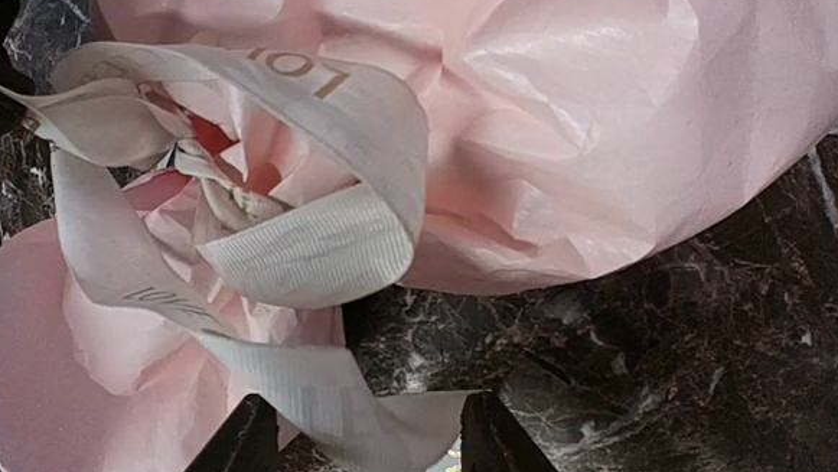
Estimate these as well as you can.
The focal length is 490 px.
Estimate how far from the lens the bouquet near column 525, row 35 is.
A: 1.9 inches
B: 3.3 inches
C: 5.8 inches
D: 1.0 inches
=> B
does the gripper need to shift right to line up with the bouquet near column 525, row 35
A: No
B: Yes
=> B
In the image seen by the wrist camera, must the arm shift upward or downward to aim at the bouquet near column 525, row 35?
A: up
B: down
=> A
